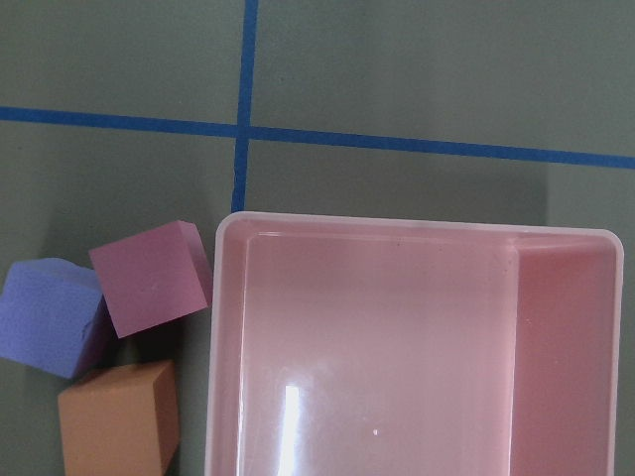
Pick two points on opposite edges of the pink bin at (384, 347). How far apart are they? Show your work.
Physical size ≈ 25.0 cm
Edges: (212, 343), (616, 362)
Size in pixels = √((616 - 212)² + (362 - 343)²) = 404 px
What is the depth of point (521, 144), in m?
0.38
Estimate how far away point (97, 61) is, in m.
0.35
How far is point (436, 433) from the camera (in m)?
0.37
